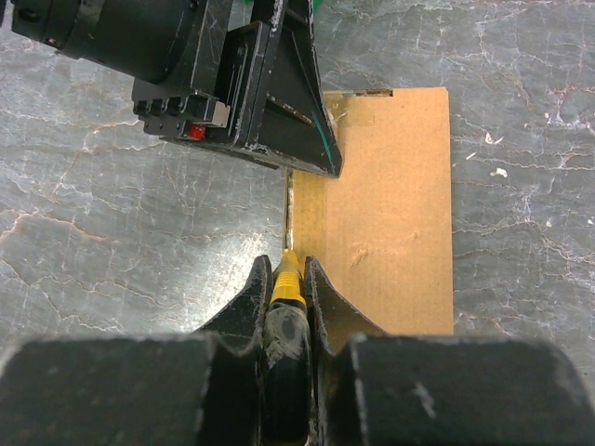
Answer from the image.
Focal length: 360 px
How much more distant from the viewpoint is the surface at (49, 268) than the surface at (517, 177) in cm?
Approximately 3.8 centimeters.

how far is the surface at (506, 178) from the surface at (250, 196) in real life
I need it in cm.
Approximately 18.1 centimeters.

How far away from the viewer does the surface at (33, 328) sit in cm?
Approximately 28.2 centimeters.

